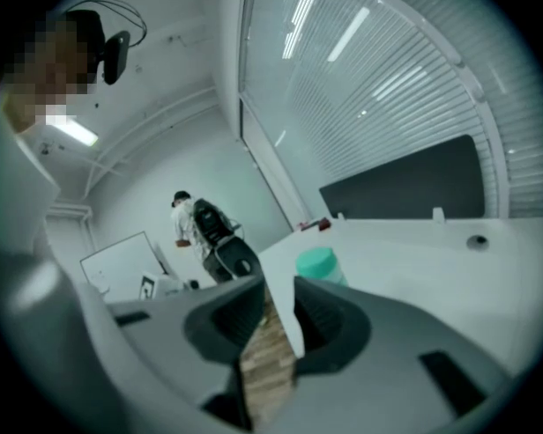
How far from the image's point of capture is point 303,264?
164 mm

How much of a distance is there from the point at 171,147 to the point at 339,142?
9.956 feet

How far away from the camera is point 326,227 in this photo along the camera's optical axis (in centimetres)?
83.5

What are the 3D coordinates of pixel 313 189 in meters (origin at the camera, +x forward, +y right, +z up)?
(1.000, 0.331, 0.216)

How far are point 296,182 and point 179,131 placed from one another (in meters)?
2.786

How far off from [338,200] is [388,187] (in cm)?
32.8

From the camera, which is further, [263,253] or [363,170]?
[263,253]

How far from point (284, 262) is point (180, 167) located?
263.7 cm

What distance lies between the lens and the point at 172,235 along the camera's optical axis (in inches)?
84.94

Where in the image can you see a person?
[189,224]

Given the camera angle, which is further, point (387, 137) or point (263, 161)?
point (263, 161)

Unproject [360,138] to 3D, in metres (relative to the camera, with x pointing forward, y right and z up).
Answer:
(0.445, 0.376, 0.332)

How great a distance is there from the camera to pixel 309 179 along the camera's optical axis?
38.02 inches

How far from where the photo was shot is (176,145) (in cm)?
214.8

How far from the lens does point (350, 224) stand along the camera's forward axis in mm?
686

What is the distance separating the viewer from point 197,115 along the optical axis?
2172 mm

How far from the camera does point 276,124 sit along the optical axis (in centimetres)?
94.4
